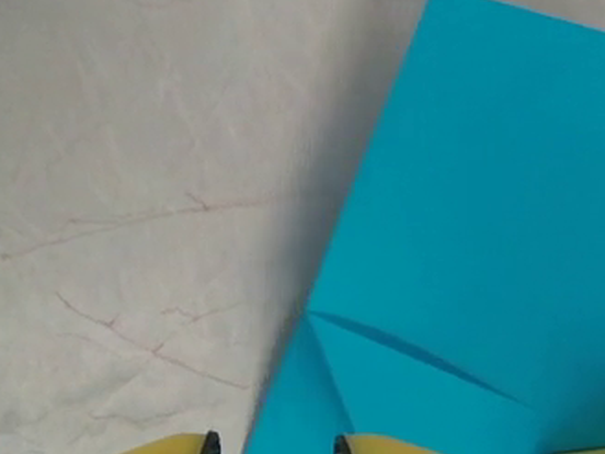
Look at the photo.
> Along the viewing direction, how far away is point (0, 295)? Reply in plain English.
From the lens, point (0, 295) is about 15.8 cm away.
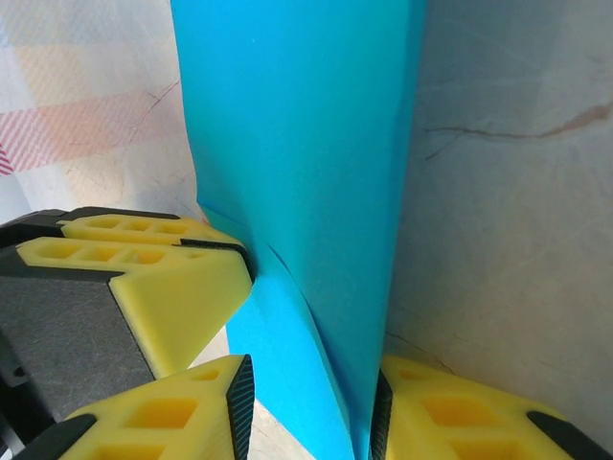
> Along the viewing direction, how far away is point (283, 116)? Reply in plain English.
From the lens, point (283, 116) is about 8.7 cm away.
